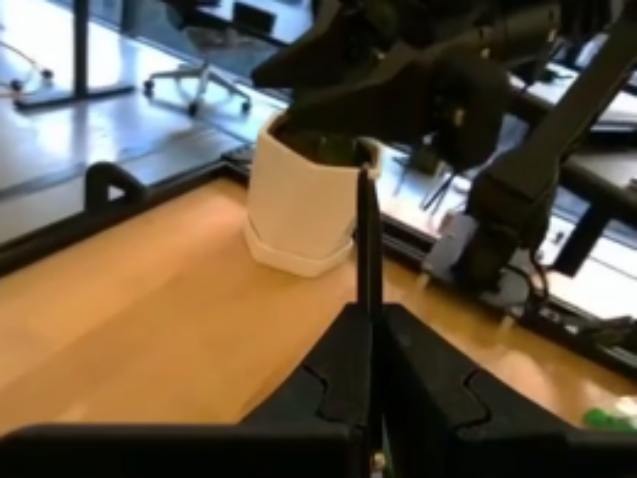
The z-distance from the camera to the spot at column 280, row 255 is 54.5 centimetres.
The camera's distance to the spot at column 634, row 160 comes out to 108.4 centimetres.
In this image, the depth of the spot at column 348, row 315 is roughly 9.8 centimetres.
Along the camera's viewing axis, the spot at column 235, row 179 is 70.1 centimetres out.
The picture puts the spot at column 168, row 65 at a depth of 364.9 centimetres.
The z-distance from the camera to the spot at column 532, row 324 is 57.6 centimetres.
